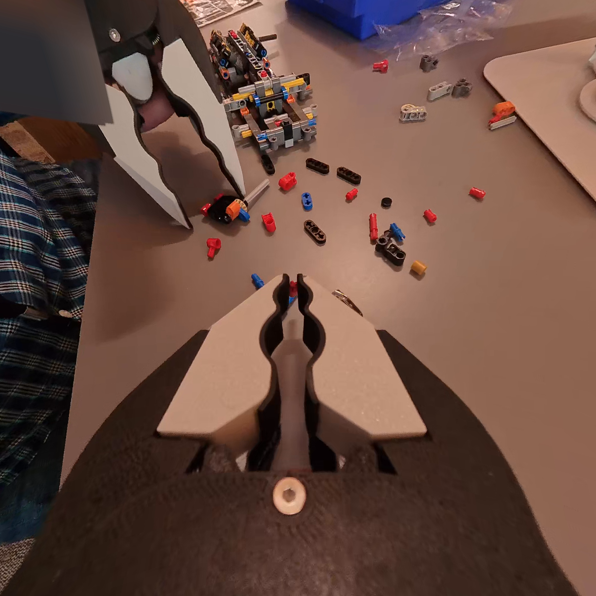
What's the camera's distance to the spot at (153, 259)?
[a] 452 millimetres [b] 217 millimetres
b
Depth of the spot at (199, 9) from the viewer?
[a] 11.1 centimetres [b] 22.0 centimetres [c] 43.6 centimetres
c
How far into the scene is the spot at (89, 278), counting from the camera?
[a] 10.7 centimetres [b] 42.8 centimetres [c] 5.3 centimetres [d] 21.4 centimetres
d
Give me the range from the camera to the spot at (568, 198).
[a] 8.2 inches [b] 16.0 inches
a
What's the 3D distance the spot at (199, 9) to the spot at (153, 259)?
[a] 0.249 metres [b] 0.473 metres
b
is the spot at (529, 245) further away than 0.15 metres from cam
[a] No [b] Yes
b
